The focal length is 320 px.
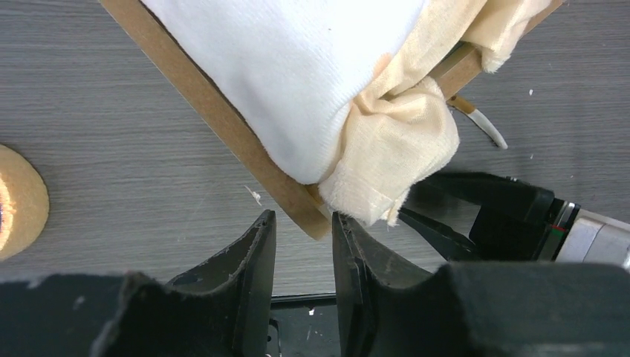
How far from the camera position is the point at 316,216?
15.0 centimetres

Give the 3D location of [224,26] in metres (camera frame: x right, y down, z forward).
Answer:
(-0.031, -0.052, 0.109)

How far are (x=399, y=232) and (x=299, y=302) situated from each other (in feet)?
0.391

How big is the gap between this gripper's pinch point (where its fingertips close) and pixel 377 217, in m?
0.032

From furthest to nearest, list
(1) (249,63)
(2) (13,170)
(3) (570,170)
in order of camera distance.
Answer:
(3) (570,170)
(2) (13,170)
(1) (249,63)

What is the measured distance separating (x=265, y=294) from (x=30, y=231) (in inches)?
10.84

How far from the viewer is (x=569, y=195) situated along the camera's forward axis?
12.72 inches

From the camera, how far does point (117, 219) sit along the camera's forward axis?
0.946 ft

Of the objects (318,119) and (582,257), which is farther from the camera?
(582,257)

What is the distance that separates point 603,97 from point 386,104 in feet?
0.999

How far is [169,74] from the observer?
0.132 meters

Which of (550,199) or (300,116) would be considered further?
(550,199)

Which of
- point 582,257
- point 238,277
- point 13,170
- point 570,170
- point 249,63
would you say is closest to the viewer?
point 238,277

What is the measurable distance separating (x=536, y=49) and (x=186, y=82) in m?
0.321

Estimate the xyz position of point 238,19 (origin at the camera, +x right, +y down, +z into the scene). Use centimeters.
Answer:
(-2.5, -5.3, 10.7)

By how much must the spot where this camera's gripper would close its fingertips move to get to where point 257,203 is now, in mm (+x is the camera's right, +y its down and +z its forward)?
(-50, 4, 148)

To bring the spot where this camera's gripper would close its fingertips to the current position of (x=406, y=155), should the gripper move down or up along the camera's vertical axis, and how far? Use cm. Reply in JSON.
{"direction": "up", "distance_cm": 2.9}

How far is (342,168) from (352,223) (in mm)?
22

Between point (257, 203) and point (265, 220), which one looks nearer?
point (265, 220)

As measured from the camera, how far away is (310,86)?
11.5 cm

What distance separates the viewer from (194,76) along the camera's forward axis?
132 mm

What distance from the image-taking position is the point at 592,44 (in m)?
0.303

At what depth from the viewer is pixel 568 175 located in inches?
12.60

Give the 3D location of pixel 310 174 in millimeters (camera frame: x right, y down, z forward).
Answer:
(-2, -2, 134)

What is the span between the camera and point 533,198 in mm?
195

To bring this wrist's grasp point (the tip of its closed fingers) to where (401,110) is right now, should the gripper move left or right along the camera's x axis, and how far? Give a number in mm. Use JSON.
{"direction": "right", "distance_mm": 43}

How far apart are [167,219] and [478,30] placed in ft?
0.911
